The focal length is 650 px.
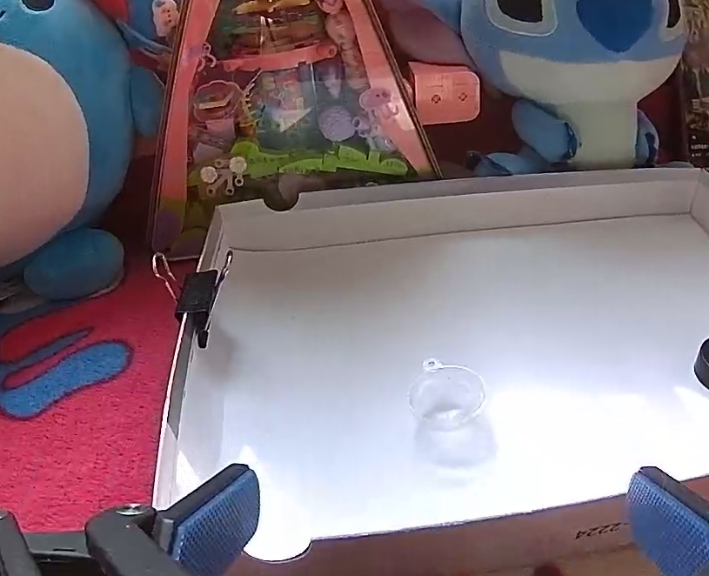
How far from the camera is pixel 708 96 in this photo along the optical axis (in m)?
0.429

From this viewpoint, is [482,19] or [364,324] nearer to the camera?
[364,324]

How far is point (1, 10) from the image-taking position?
0.282 meters

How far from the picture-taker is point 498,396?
26.4 centimetres

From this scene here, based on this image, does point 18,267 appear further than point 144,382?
Yes

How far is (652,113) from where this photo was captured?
443 mm

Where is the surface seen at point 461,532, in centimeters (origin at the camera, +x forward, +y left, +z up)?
(17.8, -3.0, -7.1)

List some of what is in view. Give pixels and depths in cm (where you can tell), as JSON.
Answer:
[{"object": "red patterned blanket", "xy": [17, 429], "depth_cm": 26.4}, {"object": "shallow white cardboard tray", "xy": [626, 185], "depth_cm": 36.9}, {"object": "small clear plastic cup", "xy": [450, 398]}]

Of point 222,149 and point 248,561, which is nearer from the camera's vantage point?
point 248,561

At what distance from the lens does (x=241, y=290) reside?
340 millimetres

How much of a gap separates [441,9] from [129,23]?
0.619ft

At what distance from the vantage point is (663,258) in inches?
13.45

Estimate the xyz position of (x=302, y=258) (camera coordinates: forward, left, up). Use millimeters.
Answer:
(363, 29, 16)

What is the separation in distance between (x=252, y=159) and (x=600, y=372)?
223mm

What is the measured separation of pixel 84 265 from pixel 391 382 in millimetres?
193

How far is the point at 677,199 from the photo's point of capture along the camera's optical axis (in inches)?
14.74

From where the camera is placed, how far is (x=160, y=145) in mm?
348

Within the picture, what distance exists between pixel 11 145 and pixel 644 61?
1.152 feet
